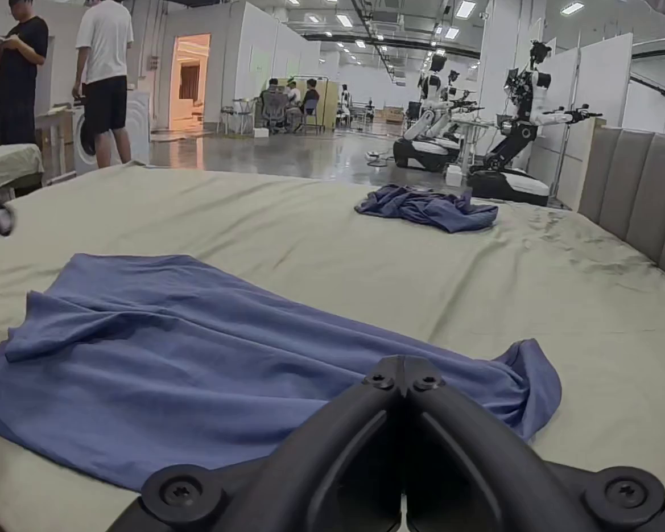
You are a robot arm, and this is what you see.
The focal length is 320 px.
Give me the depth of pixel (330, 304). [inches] 17.2 in
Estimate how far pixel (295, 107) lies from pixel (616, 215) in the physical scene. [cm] 700.0 cm
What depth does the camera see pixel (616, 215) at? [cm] 71.8 cm
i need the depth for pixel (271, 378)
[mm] 306 mm
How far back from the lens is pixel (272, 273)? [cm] 50.6 cm
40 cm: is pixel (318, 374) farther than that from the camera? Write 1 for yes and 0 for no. 0
